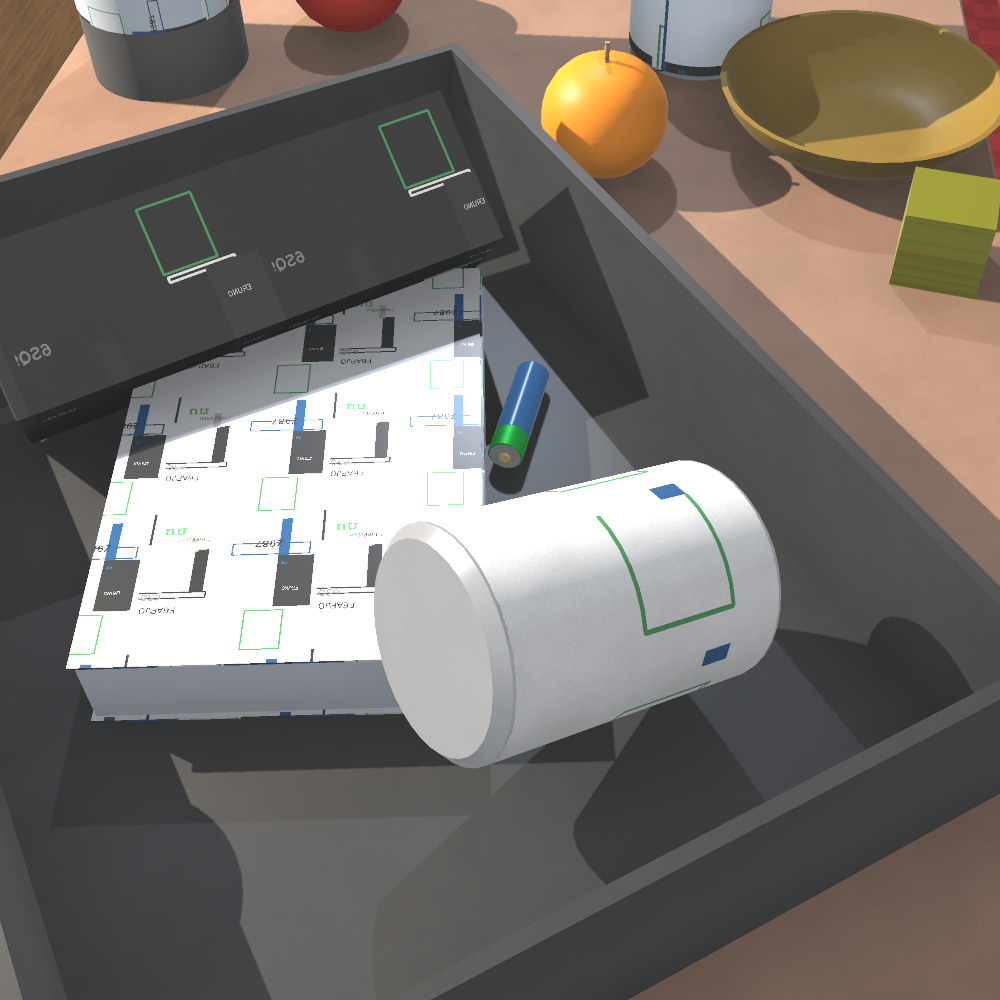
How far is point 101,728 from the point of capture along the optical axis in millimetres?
459

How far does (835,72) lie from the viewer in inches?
28.19

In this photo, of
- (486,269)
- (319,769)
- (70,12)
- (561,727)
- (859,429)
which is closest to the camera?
(561,727)

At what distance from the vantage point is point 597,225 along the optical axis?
21.47 inches

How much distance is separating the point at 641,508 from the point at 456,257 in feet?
0.610

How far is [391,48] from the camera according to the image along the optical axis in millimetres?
762

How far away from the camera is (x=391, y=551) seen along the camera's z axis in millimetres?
393

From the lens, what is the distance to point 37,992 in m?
0.349

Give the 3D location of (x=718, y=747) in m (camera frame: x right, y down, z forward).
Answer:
(0.074, 0.084, 0.448)

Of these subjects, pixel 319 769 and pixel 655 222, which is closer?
pixel 319 769

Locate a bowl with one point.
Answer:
(862, 93)

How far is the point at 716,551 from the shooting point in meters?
0.399

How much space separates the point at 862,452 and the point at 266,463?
216 mm

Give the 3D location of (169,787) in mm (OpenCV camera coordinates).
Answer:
(-111, 96, 443)

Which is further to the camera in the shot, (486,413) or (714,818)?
(486,413)

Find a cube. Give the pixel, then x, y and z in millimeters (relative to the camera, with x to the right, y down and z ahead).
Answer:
(946, 232), at (197, -118, 582)

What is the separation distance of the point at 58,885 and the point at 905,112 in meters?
0.557

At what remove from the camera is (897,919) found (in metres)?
0.409

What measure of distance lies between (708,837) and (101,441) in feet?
1.056
